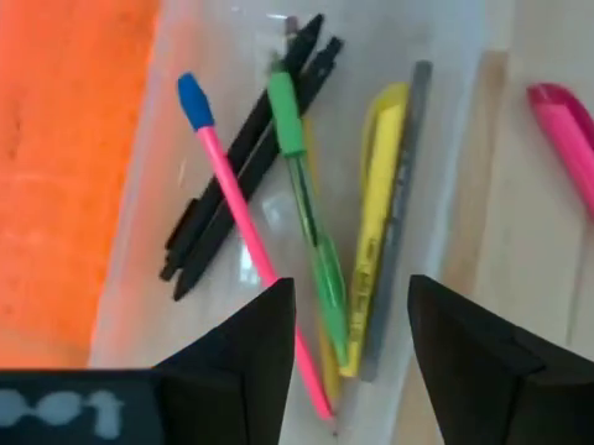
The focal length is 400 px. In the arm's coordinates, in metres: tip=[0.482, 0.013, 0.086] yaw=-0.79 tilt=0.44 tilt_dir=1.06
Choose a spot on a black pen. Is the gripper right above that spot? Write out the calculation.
Black pen: pixel (321, 68)
Spot straight below the gripper: (364, 280)
Offset right in the picture ≈ -0.018 m
Offset up in the picture ≈ 0.094 m
Picture right, in the arm's axes = (cos(yaw), sin(yaw)) = (cos(-0.79), sin(-0.79)) = (0.704, -0.710)
Picture up, in the arm's axes = (-sin(yaw), cos(yaw)) = (0.710, 0.704)
Move = offset right × picture right + offset up × picture up = -0.018 × (0.704, -0.710) + 0.094 × (0.710, 0.704) = (0.054, 0.079) m
Goal = tip + move = (0.482, 0.013) + (0.054, 0.079) = (0.536, 0.092) m
Length of the move = √(0.054² + 0.079²) = 0.096 m
Lined up (within 0.02 m)? 0.096 ≥ 0.02, so no
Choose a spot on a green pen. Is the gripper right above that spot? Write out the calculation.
Green pen: pixel (323, 257)
Spot straight below the gripper: (364, 280)
Offset right in the picture ≈ -0.018 m
Offset up in the picture ≈ 0.011 m
Picture right, in the arm's axes = (cos(yaw), sin(yaw)) = (cos(-0.79), sin(-0.79)) = (0.704, -0.710)
Picture up, in the arm's axes = (-sin(yaw), cos(yaw)) = (0.710, 0.704)
Move = offset right × picture right + offset up × picture up = -0.018 × (0.704, -0.710) + 0.011 × (0.710, 0.704) = (-0.005, 0.021) m
Goal = tip + move = (0.482, 0.013) + (-0.005, 0.021) = (0.477, 0.034) m
Length of the move = √((-0.005)² + 0.021²) = 0.022 m
Lined up (within 0.02 m)? 0.022 ≥ 0.02, so no
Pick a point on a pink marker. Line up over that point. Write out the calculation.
Pink marker: pixel (566, 121)
Spot straight below the gripper: (364, 280)
Offset right in the picture ≈ 0.089 m
Offset up in the picture ≈ 0.070 m
Picture right, in the arm's axes = (cos(yaw), sin(yaw)) = (cos(-0.79), sin(-0.79)) = (0.704, -0.710)
Picture up, in the arm's axes = (-sin(yaw), cos(yaw)) = (0.710, 0.704)
Move = offset right × picture right + offset up × picture up = 0.089 × (0.704, -0.710) + 0.070 × (0.710, 0.704) = (0.112, -0.014) m
Goal = tip + move = (0.482, 0.013) + (0.112, -0.014) = (0.594, -0.001) m
Length of the move = √(0.112² + (-0.014)²) = 0.113 m
Lined up to begin with (within 0.02 m)? 0.113 ≥ 0.02, so no
